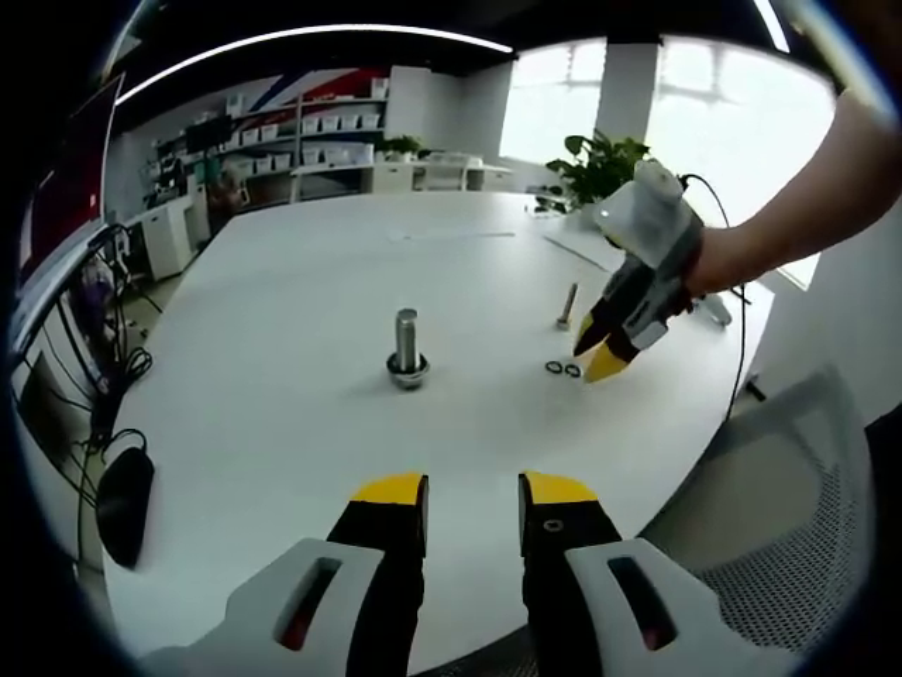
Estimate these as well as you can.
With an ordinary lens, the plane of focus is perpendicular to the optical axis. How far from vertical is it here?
~37 degrees.
